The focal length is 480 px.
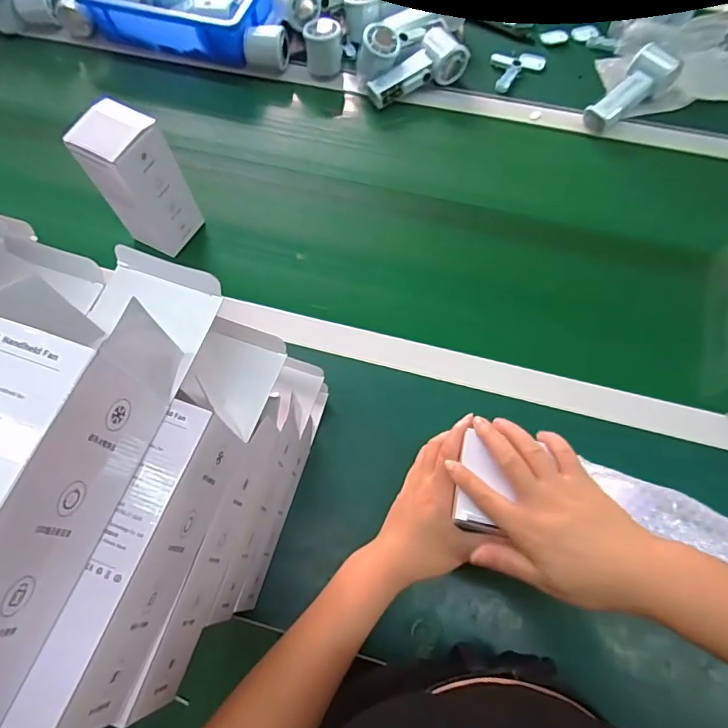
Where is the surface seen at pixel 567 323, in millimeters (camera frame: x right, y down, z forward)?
(309, -61, 734)

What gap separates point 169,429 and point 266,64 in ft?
2.43

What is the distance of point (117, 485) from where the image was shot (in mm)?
236

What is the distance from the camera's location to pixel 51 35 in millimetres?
853

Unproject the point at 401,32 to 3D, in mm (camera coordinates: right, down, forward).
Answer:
(57, -511, 743)

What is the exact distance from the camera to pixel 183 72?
2.727 feet

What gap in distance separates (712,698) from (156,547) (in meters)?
0.51

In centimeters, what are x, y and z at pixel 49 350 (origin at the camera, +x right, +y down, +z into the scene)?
(-12.7, -0.5, 19.4)

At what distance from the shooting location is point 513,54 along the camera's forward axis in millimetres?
795

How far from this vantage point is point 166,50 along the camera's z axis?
812mm

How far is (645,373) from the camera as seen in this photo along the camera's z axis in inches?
26.36

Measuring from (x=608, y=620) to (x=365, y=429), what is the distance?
1.040 ft

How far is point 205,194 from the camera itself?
67.7cm

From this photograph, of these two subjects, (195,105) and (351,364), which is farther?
(195,105)

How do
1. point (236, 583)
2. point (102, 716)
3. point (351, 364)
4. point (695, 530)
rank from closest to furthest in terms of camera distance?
point (102, 716)
point (236, 583)
point (695, 530)
point (351, 364)

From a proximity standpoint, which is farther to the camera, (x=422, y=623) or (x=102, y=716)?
(x=422, y=623)

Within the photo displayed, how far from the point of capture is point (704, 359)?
0.63 m

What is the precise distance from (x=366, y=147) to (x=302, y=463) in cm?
49.3

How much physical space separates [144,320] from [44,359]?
5.0cm

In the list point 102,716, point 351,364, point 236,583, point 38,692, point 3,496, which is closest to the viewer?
point 3,496

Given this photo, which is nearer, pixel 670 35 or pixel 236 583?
pixel 236 583

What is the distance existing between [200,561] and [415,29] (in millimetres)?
813

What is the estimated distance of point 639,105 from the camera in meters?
0.74
